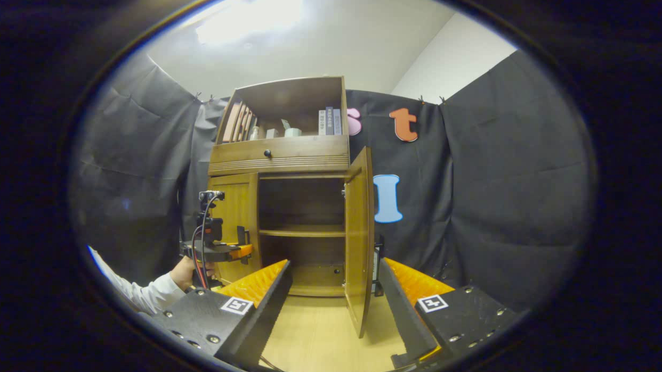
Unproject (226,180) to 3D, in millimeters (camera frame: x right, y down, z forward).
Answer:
(-329, -22, 468)

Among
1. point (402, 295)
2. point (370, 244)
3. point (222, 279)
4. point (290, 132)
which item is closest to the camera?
point (402, 295)

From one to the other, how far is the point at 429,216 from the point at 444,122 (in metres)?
0.74

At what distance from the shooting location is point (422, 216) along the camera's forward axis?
32.69 inches

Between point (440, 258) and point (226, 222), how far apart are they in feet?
3.61

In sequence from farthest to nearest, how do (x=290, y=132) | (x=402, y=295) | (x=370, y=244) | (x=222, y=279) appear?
(x=290, y=132) → (x=222, y=279) → (x=370, y=244) → (x=402, y=295)

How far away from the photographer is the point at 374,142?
90.1 centimetres

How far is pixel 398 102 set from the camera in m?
0.95

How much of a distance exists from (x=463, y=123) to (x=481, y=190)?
492 millimetres

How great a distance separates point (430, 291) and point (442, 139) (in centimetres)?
110.4

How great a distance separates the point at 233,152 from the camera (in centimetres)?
51.0

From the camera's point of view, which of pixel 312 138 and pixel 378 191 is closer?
pixel 312 138

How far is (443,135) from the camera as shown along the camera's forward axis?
88.4 cm

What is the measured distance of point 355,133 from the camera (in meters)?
0.90

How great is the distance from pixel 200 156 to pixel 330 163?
2.589 ft

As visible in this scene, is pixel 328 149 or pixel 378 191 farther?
pixel 378 191

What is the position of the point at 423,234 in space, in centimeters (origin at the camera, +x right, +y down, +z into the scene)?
(51.6, 30.7, 81.6)

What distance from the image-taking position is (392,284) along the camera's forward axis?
104 millimetres

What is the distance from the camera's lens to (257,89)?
0.65m

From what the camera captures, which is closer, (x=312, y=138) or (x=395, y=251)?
(x=312, y=138)

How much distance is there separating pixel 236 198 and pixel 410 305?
514 millimetres

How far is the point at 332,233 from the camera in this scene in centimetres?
55.7

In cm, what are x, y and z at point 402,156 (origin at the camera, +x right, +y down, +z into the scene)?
(39.8, -18.9, 88.7)
